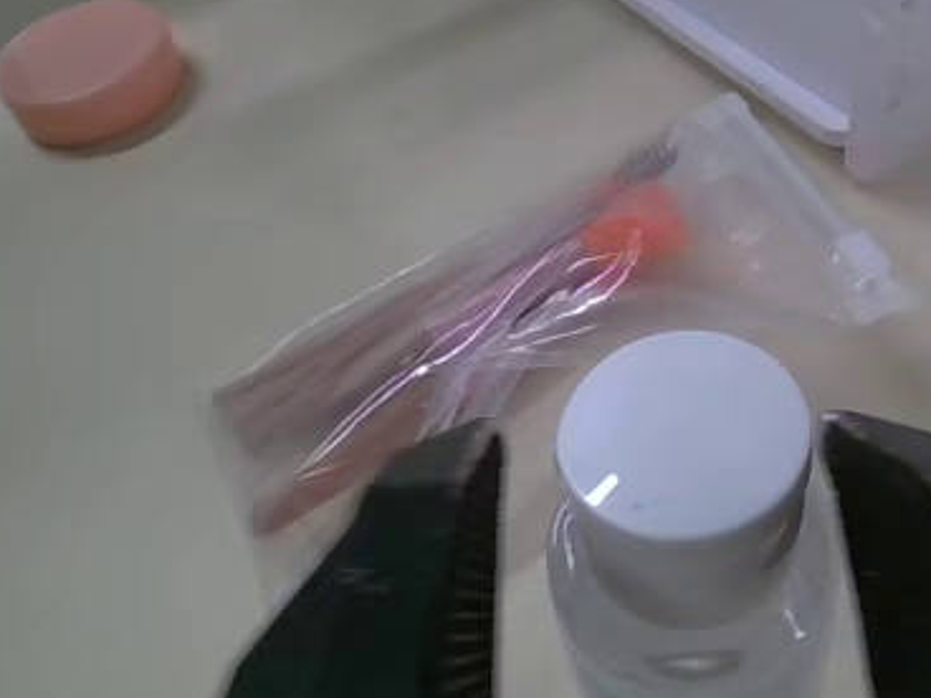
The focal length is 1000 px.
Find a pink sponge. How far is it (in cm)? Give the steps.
Position in the image: (89, 74)
Endpoints: (11, 110), (171, 36)
Apparent size = sqrt((171 - 11)^2 + (110 - 36)^2) = 176 px
True size: about 5.5 cm
Distance from the camera = focal length * true size / apparent size = 1000 * 5.5 / 176 = 31.2 cm
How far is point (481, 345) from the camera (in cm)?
24.0
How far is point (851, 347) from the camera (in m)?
0.230
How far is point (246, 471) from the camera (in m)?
0.226
